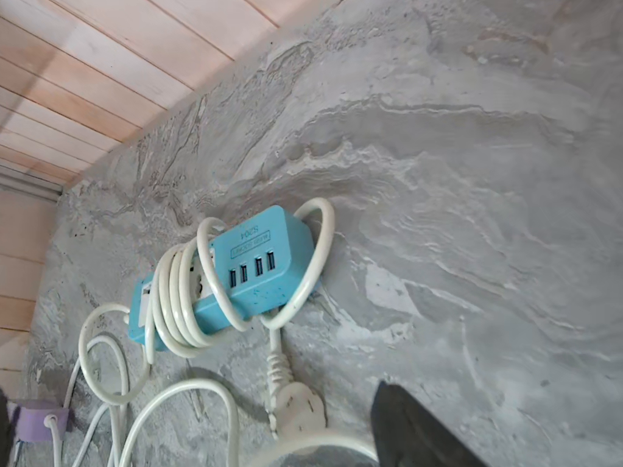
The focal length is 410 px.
1. Can you estimate how far the surface at [530, 36] is from the surface at [22, 58]? Use a full sentence.
distance from the surface at [22, 58] to the surface at [530, 36] is roughly 20.5 inches
2. hey which is further back, the surface at [456, 137] or the surface at [582, 343]
Use a full sentence.
Of the surface at [456, 137] and the surface at [582, 343], the camera is farther from the surface at [456, 137].
3. Need depth of the surface at [530, 36] from the camera. Use a full sentence.
In this image, the depth of the surface at [530, 36] is roughly 9.5 inches.
4. how far away is the surface at [480, 184] from the camera in this shot
Use a full sentence.
From where the picture was taken, the surface at [480, 184] is about 9.5 inches away.
5. the surface at [36, 319] further from lens than the surface at [123, 44]
yes
